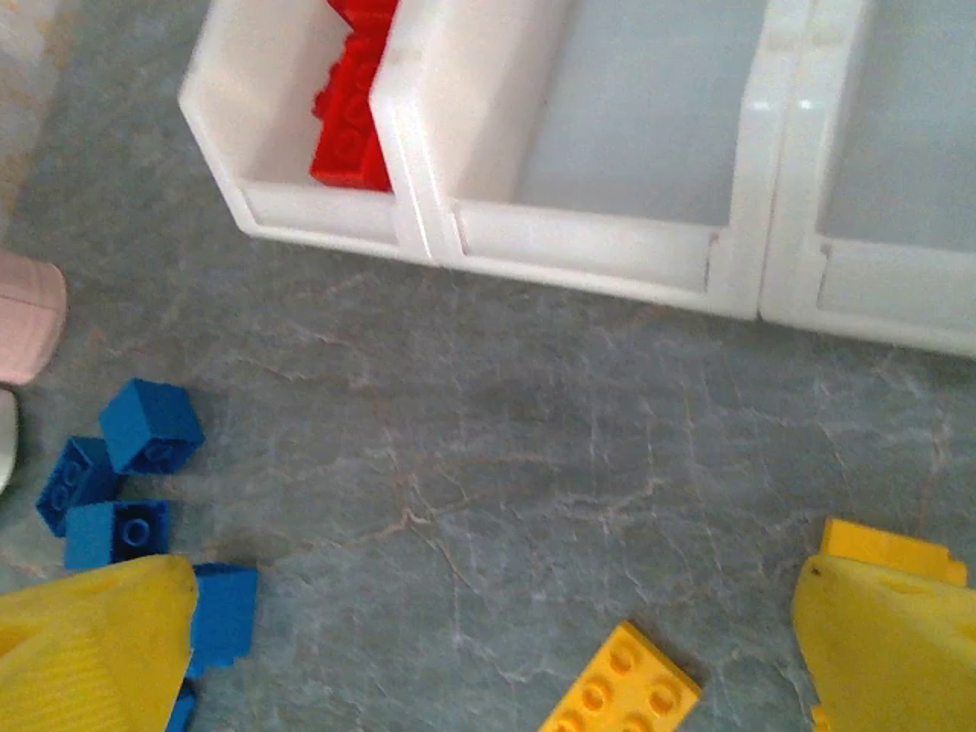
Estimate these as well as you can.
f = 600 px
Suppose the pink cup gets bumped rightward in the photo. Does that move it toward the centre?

Yes

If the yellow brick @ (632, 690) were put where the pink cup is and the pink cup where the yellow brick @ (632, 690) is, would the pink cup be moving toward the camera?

Yes

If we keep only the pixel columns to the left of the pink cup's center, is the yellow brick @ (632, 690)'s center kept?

No

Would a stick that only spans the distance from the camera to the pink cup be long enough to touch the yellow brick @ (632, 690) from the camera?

Yes

